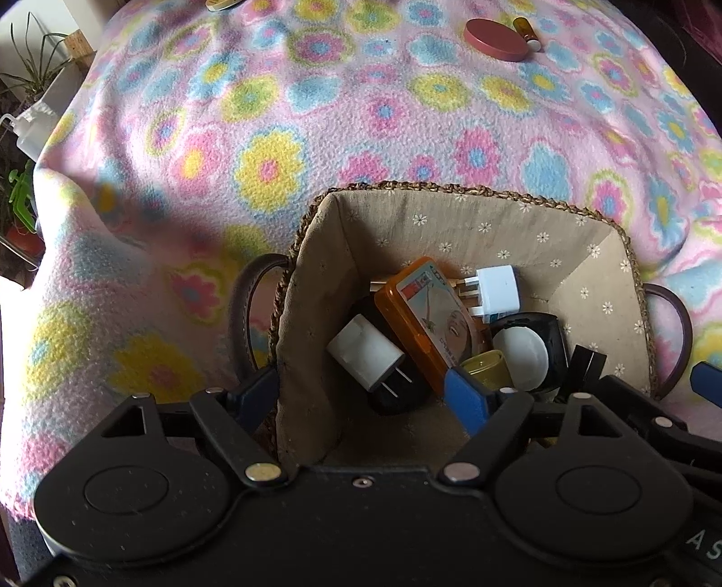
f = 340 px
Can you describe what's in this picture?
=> A gripper is held over a fabric-lined basket of small items, including white plugs and an orange case, on a pastel blanket with a flower pattern.
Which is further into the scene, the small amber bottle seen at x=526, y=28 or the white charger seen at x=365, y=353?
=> the small amber bottle
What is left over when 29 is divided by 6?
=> The remainder is 5.
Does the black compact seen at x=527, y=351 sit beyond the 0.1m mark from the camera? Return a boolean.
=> true
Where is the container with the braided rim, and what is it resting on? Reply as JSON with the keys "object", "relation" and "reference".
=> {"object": "container with braided rim", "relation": "on", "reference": "flowered blanket"}
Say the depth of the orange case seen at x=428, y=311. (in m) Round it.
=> 0.21m
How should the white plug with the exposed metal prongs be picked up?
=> By its plastic body, without bending the prongs.
